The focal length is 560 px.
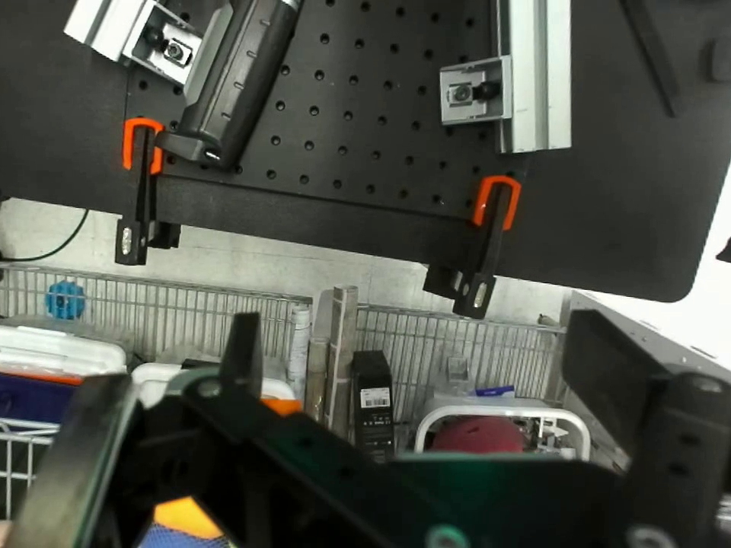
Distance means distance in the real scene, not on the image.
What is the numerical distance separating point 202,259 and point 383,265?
39.5 centimetres

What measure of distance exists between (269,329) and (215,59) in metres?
0.806

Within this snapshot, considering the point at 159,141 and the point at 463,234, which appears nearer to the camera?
the point at 159,141

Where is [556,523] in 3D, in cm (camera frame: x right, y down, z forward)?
(2.8, 3.7, 8.6)

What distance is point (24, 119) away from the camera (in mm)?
409

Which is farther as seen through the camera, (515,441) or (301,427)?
(515,441)

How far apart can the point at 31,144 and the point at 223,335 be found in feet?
2.553

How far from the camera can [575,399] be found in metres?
1.154

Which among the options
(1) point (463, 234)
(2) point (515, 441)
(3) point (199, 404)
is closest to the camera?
(3) point (199, 404)

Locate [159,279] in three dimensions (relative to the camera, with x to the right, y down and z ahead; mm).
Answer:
(-422, 12, 1113)

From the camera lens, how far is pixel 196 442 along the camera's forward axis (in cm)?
10.9

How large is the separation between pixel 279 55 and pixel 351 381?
754mm

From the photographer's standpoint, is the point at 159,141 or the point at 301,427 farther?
the point at 159,141

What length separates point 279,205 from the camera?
17.04 inches

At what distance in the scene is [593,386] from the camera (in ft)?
0.501

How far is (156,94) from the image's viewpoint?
1.319 feet

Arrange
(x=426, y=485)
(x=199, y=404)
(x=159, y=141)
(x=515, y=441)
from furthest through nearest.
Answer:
(x=515, y=441) → (x=159, y=141) → (x=199, y=404) → (x=426, y=485)

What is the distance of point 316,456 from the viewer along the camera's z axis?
8.9 cm

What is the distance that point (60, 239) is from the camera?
115.0cm

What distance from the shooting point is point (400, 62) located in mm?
404

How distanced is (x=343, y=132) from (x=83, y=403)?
335 millimetres

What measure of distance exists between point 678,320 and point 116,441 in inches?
39.45

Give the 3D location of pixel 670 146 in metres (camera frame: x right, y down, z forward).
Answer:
(0.225, -0.095, 0.437)
